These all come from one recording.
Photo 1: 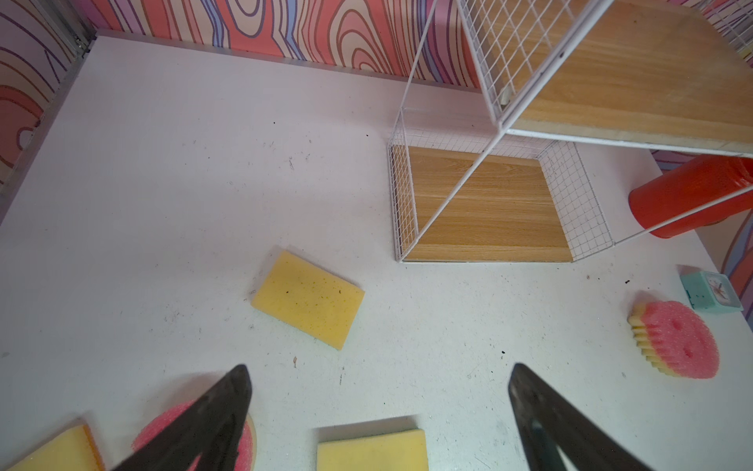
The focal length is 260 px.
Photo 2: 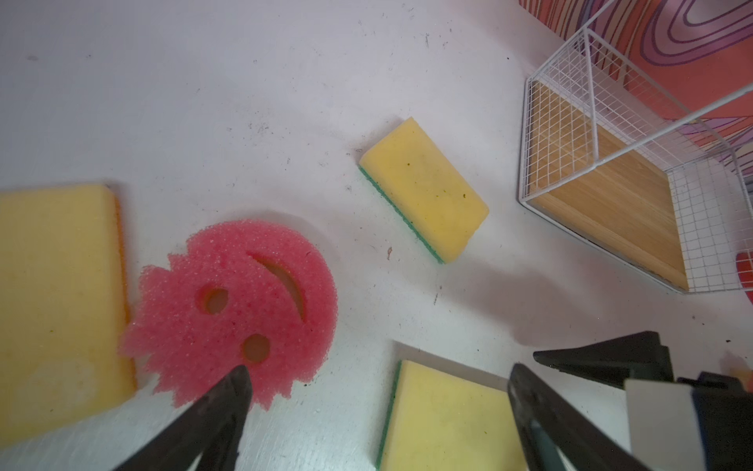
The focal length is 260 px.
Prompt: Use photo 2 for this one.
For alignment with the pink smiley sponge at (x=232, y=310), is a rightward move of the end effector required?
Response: No.

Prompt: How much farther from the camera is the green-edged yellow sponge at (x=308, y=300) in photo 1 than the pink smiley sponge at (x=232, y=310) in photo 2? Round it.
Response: 17 centimeters.

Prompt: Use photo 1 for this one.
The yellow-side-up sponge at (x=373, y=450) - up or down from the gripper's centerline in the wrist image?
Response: Down.

